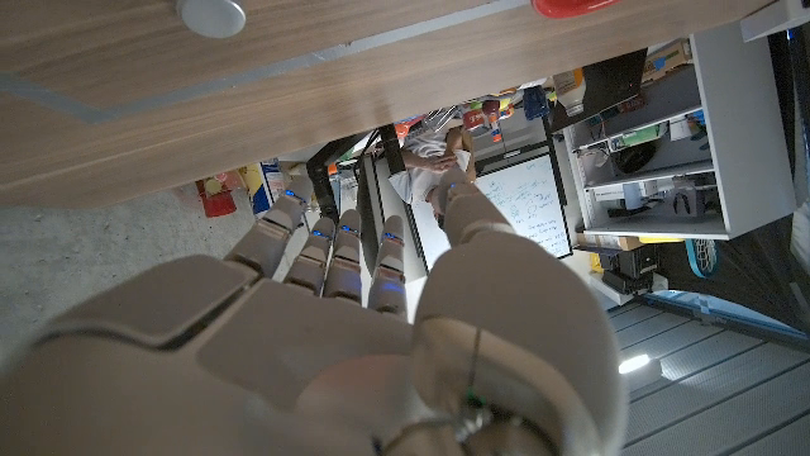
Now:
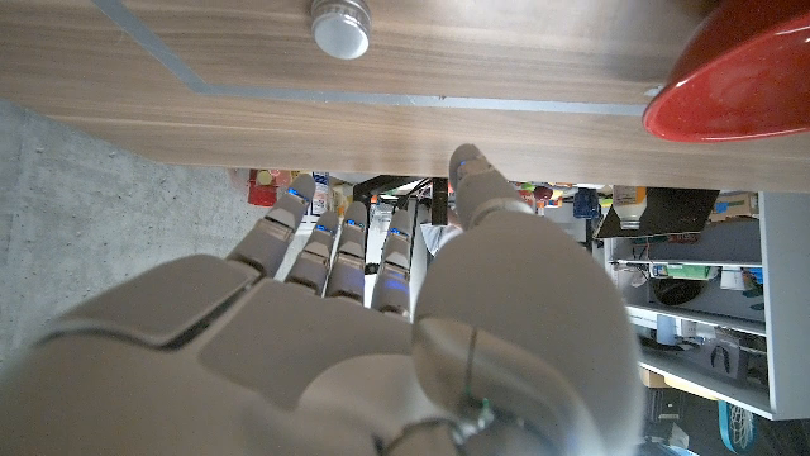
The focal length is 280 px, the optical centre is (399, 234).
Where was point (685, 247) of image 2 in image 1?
[635, 113]
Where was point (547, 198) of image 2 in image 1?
[496, 110]
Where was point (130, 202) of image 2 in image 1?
[81, 258]
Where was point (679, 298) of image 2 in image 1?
[638, 163]
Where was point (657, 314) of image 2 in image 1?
[623, 185]
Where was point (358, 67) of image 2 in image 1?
[249, 40]
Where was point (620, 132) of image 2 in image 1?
[534, 21]
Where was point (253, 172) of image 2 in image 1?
[200, 184]
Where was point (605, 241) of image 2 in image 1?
[564, 132]
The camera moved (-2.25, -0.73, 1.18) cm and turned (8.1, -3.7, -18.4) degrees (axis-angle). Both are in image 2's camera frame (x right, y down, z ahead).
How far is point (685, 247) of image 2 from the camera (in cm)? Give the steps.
Same point in image 1: (635, 113)
Lens distortion: small, but non-square pixels can throw off triangulation
Estimated depth ≈ 193.5 cm
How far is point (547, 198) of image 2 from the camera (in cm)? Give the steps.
Same point in image 1: (496, 110)
Lens distortion: small, but non-square pixels can throw off triangulation
Estimated depth ≈ 84.5 cm
